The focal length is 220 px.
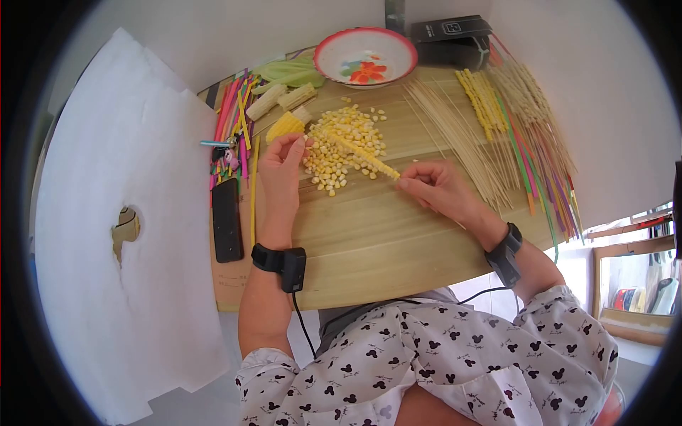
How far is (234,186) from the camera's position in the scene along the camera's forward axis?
0.375 m

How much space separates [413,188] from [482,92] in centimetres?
29.4

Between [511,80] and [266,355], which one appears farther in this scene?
[511,80]

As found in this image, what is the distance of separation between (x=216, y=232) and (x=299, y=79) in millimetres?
368

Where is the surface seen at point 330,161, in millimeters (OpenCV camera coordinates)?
(-49, -87, 374)

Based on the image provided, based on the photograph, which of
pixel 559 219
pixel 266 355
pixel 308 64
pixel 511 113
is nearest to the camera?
pixel 266 355

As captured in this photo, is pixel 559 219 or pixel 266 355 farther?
pixel 559 219

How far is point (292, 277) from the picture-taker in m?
0.297

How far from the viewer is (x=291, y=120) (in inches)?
13.82

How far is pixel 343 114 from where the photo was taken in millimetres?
383

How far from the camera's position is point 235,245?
0.350 meters

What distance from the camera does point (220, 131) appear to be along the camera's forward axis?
40.1 centimetres

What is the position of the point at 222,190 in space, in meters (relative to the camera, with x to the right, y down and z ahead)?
(-0.275, -0.041, 0.379)

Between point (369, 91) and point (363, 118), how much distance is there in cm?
8.4

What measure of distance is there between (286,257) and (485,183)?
1.155 ft

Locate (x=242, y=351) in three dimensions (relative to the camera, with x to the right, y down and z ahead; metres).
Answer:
(-0.191, 0.233, 0.266)

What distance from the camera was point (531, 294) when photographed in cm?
26.2

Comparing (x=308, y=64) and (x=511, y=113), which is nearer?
(x=511, y=113)

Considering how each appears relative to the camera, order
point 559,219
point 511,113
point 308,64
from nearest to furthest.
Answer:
point 559,219, point 511,113, point 308,64

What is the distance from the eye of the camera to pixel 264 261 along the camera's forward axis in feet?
0.966

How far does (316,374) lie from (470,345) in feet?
0.639

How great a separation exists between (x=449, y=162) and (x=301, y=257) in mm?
247

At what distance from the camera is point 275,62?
1.403 ft
